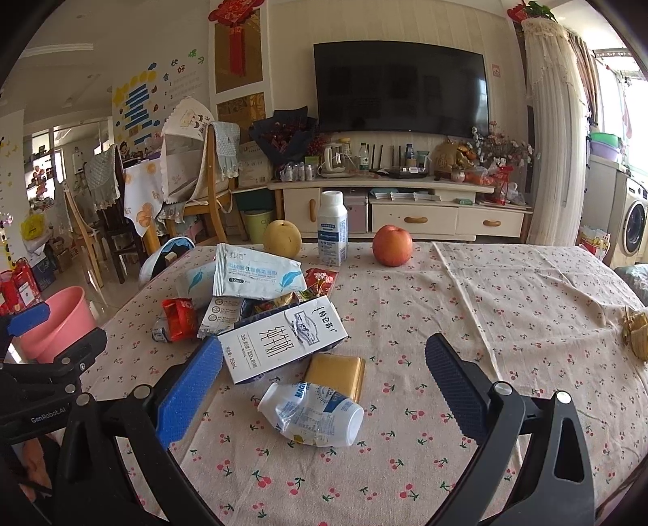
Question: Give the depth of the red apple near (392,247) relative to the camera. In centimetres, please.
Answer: 43.6

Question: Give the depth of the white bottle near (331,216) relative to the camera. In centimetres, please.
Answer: 43.0

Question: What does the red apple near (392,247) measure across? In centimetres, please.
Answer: 7.5

